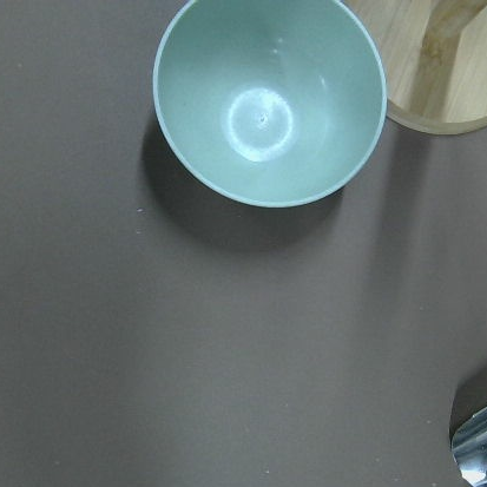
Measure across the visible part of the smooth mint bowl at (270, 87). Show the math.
Physical size ≈ 13.4 cm
Edge pixels: (155, 103), (385, 103)
Size in pixels = 385 − 155 = 230 px
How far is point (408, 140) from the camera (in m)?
0.381
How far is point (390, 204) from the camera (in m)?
0.377
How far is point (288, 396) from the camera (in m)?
0.361
